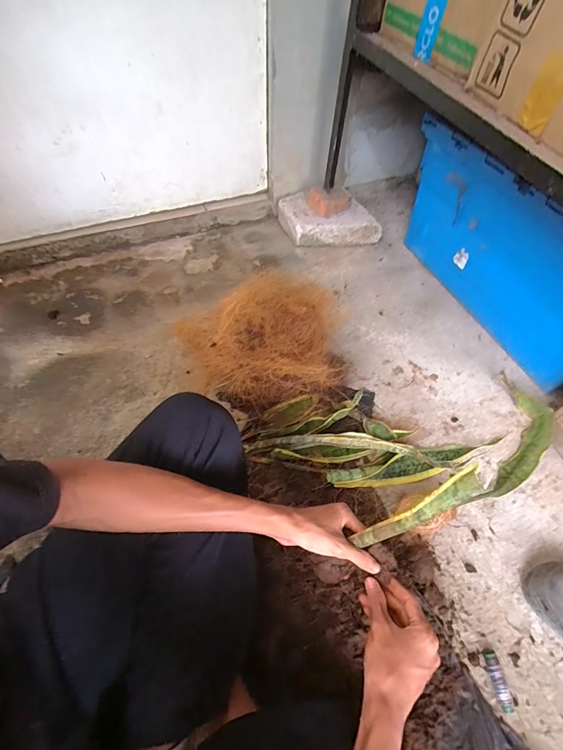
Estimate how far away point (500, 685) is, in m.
0.481
